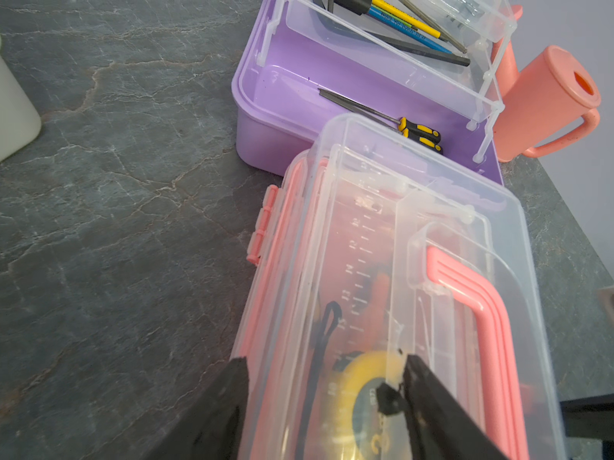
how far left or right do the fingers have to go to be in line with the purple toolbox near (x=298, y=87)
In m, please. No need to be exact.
0.02 to the left
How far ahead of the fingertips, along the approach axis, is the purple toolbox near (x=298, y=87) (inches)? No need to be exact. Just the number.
11
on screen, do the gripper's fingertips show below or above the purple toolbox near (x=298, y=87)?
below
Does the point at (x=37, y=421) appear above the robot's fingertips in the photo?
no
